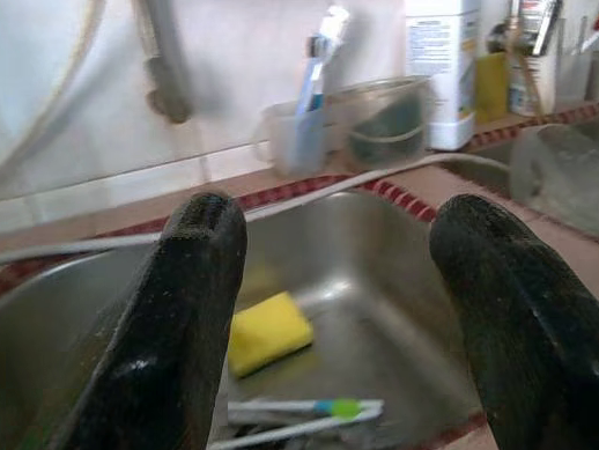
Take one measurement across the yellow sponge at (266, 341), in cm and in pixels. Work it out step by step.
Actual size: about 6.8 cm
Opposite edges: (249, 307), (276, 361)
Size in pixels = sqrt((276 - 249)^2 + (361 - 307)^2) = 60 px
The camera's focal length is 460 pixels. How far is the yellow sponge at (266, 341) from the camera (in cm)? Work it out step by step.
Depth = focal length * actual size / size in pixels = 460 * 6.8 / 60 = 52.1 cm
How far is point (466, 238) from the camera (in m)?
0.09
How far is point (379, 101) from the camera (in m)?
0.49
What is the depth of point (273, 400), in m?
0.45
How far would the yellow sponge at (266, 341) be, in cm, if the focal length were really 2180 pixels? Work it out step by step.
Depth = focal length * actual size / size in pixels = 2180 * 6.8 / 60 = 247.1 cm
